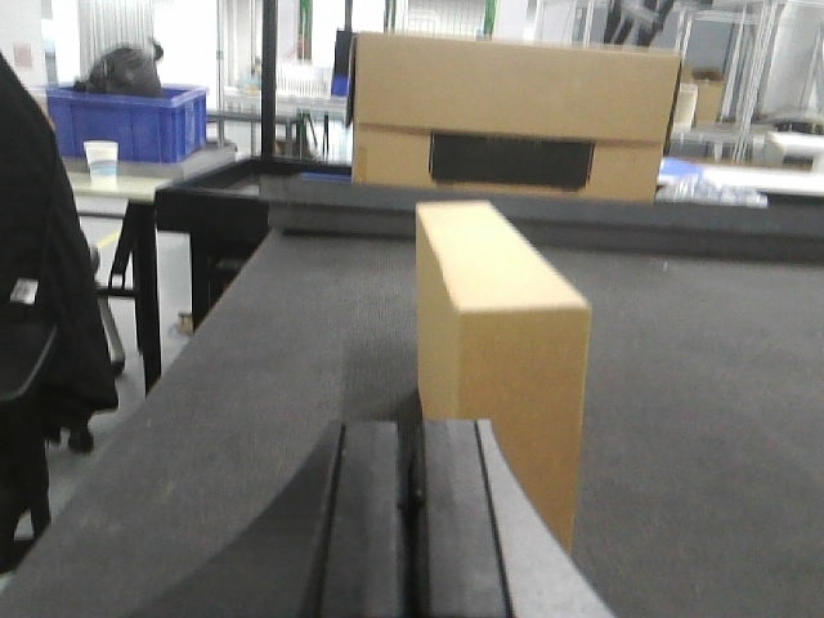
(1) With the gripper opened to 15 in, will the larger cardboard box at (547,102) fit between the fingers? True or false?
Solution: true
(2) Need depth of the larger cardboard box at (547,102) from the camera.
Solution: about 92.6 cm
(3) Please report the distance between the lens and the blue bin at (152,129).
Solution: about 153.2 cm
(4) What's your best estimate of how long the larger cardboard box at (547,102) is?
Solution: about 46.7 cm
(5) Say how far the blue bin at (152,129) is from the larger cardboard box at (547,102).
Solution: about 101.2 cm
